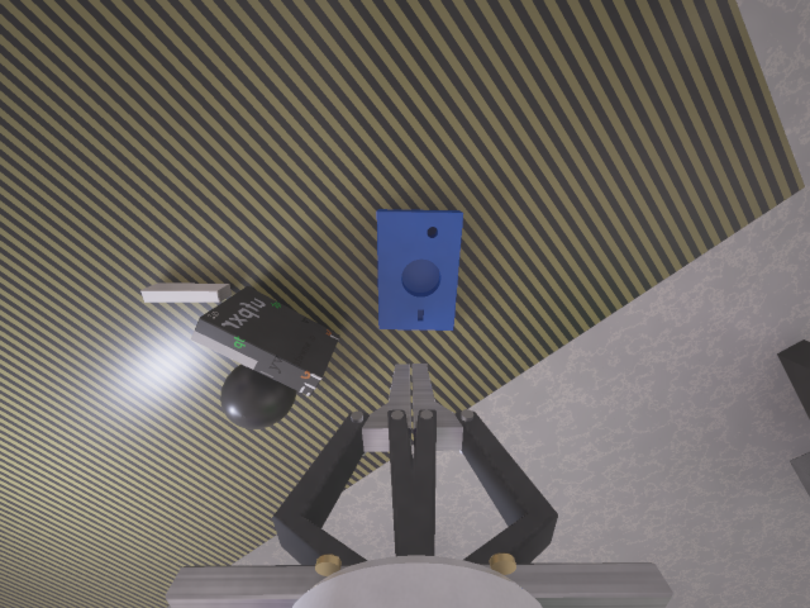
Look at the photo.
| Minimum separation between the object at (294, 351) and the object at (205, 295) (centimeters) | 0.9 cm |
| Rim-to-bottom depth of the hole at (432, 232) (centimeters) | 1.4 cm |
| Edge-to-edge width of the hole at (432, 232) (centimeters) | 0.9 cm |
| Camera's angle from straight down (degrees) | 22° |
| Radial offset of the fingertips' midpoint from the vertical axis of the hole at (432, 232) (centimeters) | 5.3 cm |
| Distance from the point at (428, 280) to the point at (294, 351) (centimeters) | 13.1 cm |
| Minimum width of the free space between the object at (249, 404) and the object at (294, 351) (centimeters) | 2.3 cm |
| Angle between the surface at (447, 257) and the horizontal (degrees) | 0° |
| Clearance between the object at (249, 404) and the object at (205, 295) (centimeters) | 6.0 cm |
